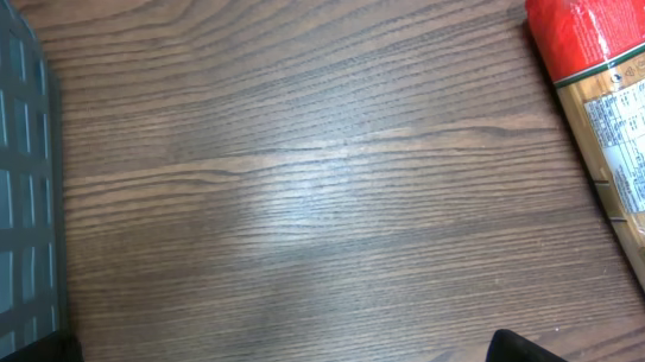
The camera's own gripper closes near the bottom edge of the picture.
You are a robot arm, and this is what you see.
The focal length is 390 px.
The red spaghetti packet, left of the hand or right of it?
Right.
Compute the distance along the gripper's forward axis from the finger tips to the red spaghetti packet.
20.0 centimeters.
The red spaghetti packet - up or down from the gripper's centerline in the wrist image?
Up.
